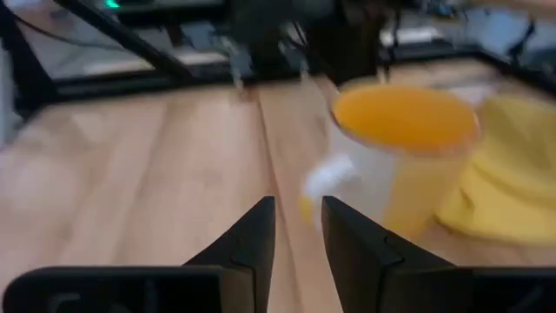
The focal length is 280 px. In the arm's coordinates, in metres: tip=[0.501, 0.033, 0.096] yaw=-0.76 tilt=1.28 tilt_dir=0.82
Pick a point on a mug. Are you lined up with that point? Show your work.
Mug: at (404, 129)
Where the gripper would land if it went straight down: below the image
Offset right in the image ≈ 0.081 m
Offset up in the image ≈ 0.099 m
Image right, in the arm's axes = (cos(yaw), sin(yaw)) = (cos(-0.76), sin(-0.76)) = (0.725, -0.689)
Image up, in the arm's axes = (-sin(yaw), cos(yaw)) = (0.689, 0.725)
Move = offset right · image right + offset up · image up = 0.081 · (0.725, -0.689) + 0.099 · (0.689, 0.725) = (0.127, 0.016) m
Target = tip + move = (0.501, 0.033) + (0.127, 0.016) = (0.628, 0.049) m
Distance to move = √(0.127² + 0.016²) = 0.128 m
Lined up (within 0.02 m)? 0.128 ≥ 0.02, so no
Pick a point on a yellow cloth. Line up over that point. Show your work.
Yellow cloth: at (499, 208)
Where the gripper would land if it went straight down: below the image
Offset right in the image ≈ 0.163 m
Offset up in the image ≈ 0.077 m
Image right, in the arm's axes = (cos(yaw), sin(yaw)) = (cos(-0.76), sin(-0.76)) = (0.725, -0.689)
Image up, in the arm's axes = (-sin(yaw), cos(yaw)) = (0.689, 0.725)
Move = offset right · image right + offset up · image up = 0.163 · (0.725, -0.689) + 0.077 · (0.689, 0.725) = (0.171, -0.056) m
Target = tip + move = (0.501, 0.033) + (0.171, -0.056) = (0.672, -0.023) m
Distance to move = √(0.171² + (-0.056)²) = 0.180 m
Lined up to begin with (within 0.02 m)? 0.180 ≥ 0.02, so no
